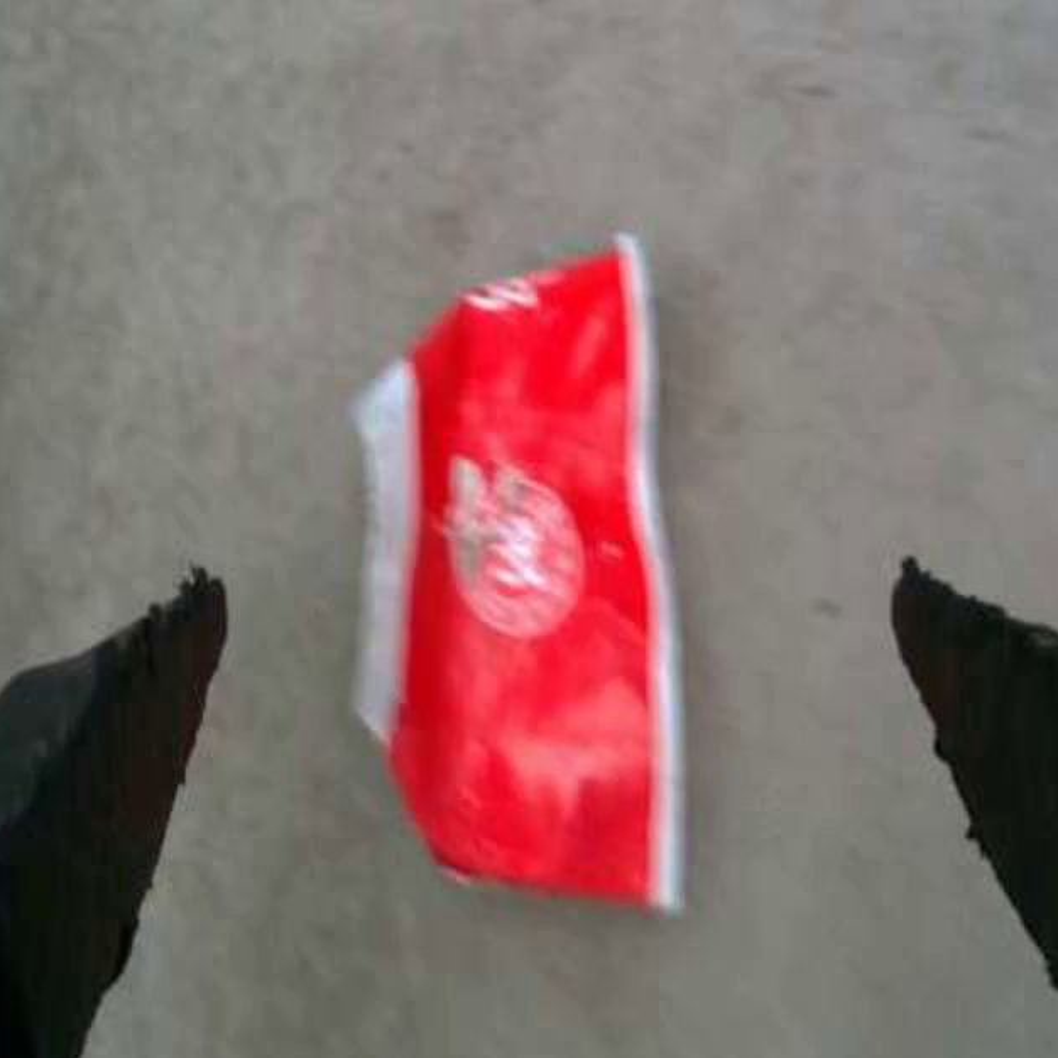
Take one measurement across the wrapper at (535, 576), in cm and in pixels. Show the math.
Real span ≈ 9.4 cm
Edge pixels: (363, 583), (670, 572)
Span in pixels = sqrt((670 - 363)^2 + (583 - 572)^2) = 307 px
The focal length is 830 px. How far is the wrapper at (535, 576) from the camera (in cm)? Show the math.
Depth = focal length * real span / span in pixels = 830 * 9.4 / 307 = 25.4 cm
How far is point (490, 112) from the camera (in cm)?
31.2
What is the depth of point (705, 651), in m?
0.27
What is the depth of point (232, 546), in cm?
32.3
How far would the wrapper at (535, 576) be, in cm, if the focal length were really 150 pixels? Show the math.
Depth = focal length * real span / span in pixels = 150 * 9.4 / 307 = 4.6 cm
